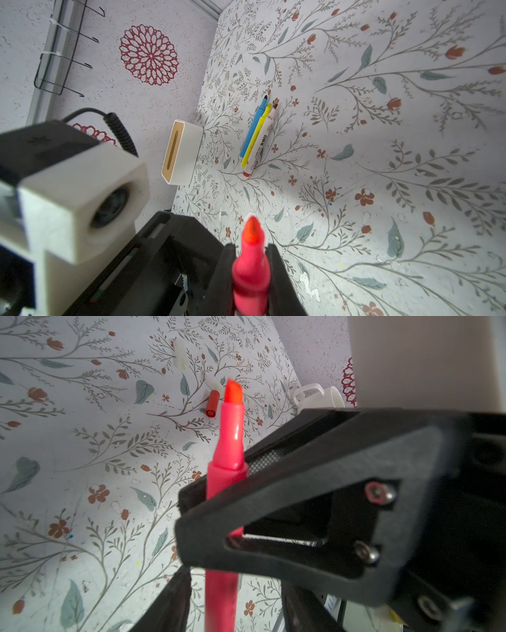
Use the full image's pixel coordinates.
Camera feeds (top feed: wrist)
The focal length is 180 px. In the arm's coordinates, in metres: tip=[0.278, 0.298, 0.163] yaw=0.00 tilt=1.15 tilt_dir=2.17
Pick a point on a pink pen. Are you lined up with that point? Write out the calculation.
Pink pen: pixel (250, 270)
Where the gripper would land if lowered vertically: (360, 242)
Gap right in the image ≈ 0.026 m (as if seen from straight overhead; perspective puts the point's pixel left of the landing spot)
Gap up in the image ≈ -0.002 m
Image right, in the arm's axes = (cos(yaw), sin(yaw)) = (cos(0.00), sin(0.00)) = (1.000, 0.000)
Image up, in the arm's axes = (-sin(yaw), cos(yaw)) = (0.000, 1.000)
Move = gap right × image right + gap up × image up = 0.026 × (1.000, 0.000) + (-0.002) × (0.000, 1.000) = (0.026, -0.002) m
New position = tip + move = (0.278, 0.298) + (0.026, -0.002) = (0.304, 0.296) m
Distance to move = √(0.026² + (-0.002)²) = 0.026 m
Lined up (within 0.02 m)? 0.026 ≥ 0.02, so no
